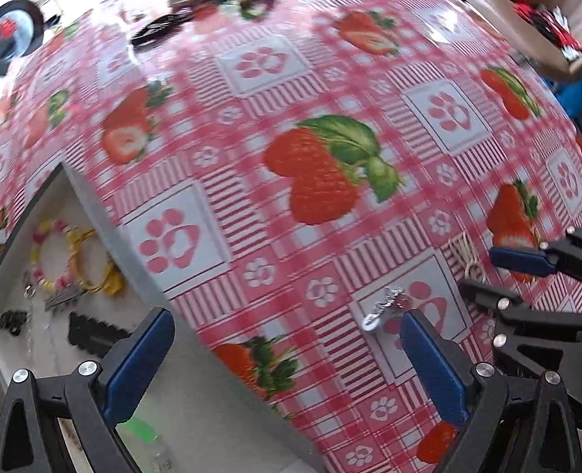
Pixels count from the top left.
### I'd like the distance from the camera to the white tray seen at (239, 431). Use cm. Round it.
~15 centimeters

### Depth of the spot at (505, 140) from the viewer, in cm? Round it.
~19 centimeters

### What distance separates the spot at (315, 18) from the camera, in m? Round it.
~0.23 meters

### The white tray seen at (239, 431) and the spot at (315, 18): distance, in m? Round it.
~0.38 meters

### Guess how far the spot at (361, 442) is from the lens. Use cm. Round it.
~15 centimeters

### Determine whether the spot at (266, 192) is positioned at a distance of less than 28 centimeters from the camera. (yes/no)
yes

